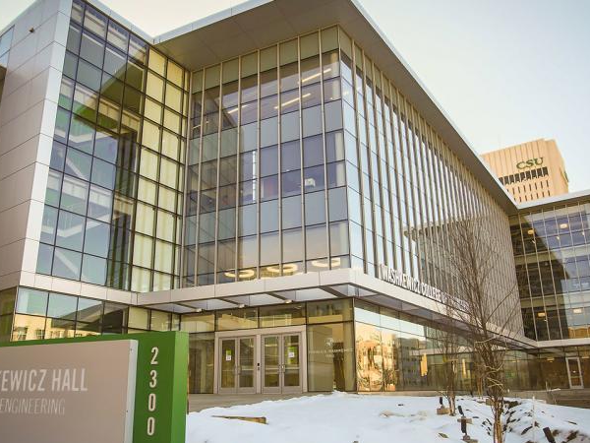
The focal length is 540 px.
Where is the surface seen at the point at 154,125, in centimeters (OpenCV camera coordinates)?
(-713, -488, 2745)

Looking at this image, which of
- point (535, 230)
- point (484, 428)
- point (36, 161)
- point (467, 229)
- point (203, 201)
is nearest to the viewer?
point (467, 229)

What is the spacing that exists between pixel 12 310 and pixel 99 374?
16595 millimetres

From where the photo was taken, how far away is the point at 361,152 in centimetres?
2545

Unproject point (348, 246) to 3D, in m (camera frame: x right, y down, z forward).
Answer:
(2.22, 1.04, 22.50)

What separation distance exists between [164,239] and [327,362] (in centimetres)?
1006

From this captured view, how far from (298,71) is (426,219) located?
11.7 m

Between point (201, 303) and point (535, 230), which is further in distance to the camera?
point (535, 230)

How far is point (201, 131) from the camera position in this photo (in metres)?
28.7

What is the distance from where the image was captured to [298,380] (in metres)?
22.5

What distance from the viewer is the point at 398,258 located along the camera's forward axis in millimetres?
26770

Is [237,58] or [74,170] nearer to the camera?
[74,170]

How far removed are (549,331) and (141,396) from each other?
171 feet

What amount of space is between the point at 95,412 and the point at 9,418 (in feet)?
4.94

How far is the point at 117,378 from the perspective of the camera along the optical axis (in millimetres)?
5783

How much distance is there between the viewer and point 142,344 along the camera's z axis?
581 centimetres

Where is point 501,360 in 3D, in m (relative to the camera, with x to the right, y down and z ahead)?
(3.76, 2.54, 9.98)

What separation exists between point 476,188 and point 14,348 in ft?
142

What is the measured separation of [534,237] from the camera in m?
54.5

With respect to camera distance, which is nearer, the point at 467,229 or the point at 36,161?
the point at 467,229

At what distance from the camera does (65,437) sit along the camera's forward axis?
5889 mm

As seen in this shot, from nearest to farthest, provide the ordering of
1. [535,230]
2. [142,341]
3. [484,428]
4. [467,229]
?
[142,341]
[467,229]
[484,428]
[535,230]

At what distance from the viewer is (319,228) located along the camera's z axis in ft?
76.6
